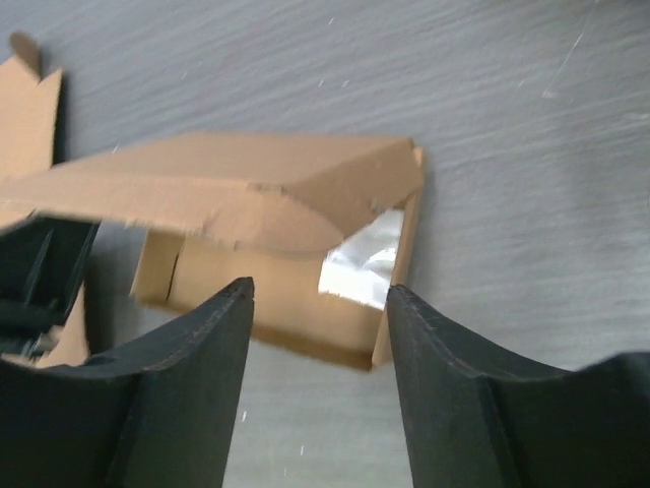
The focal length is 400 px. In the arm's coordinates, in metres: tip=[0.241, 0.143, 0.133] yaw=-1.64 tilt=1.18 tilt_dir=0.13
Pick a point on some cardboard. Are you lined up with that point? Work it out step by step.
Cardboard: pixel (234, 205)
Where the gripper would land if lowered vertically: (400, 315)
Gap right in the image ≈ -0.020 m
Gap up in the image ≈ 0.028 m
Image right, in the arm's axes = (cos(yaw), sin(yaw)) = (cos(-1.64), sin(-1.64)) = (-0.069, -0.998)
Image up, in the arm's axes = (-sin(yaw), cos(yaw)) = (0.998, -0.069)
Move = gap right × image right + gap up × image up = -0.020 × (-0.069, -0.998) + 0.028 × (0.998, -0.069) = (0.029, 0.018) m
Target = tip + move = (0.241, 0.143) + (0.029, 0.018) = (0.270, 0.161) m
Length of the move = √(0.029² + 0.018²) = 0.034 m
Lined up (within 0.02 m)? 0.034 ≥ 0.02, so no
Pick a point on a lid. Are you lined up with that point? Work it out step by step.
Lid: pixel (274, 192)
Where the gripper would land if lowered vertically: (400, 315)
Gap right in the image ≈ -0.008 m
Gap up in the image ≈ 0.034 m
Image right, in the arm's axes = (cos(yaw), sin(yaw)) = (cos(-1.64), sin(-1.64)) = (-0.069, -0.998)
Image up, in the arm's axes = (-sin(yaw), cos(yaw)) = (0.998, -0.069)
Move = gap right × image right + gap up × image up = -0.008 × (-0.069, -0.998) + 0.034 × (0.998, -0.069) = (0.034, 0.006) m
Target = tip + move = (0.241, 0.143) + (0.034, 0.006) = (0.275, 0.149) m
Length of the move = √(0.034² + 0.006²) = 0.035 m
Lined up (within 0.02 m)? 0.035 ≥ 0.02, so no
